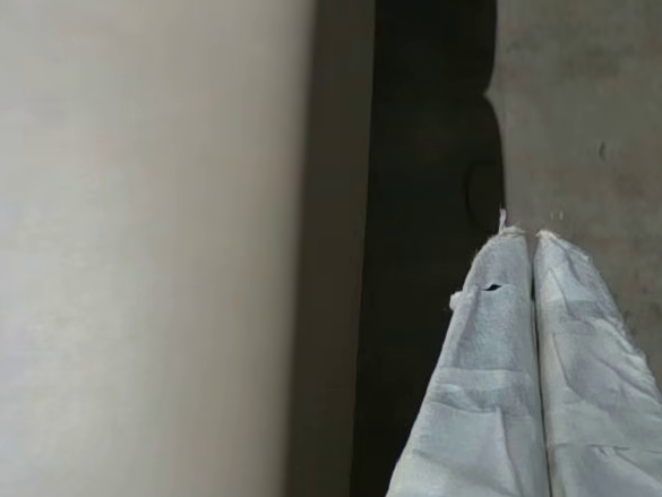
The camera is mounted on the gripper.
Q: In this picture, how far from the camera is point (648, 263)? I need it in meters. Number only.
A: 0.70
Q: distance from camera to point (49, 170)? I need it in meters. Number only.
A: 0.33
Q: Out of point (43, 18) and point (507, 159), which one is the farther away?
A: point (507, 159)
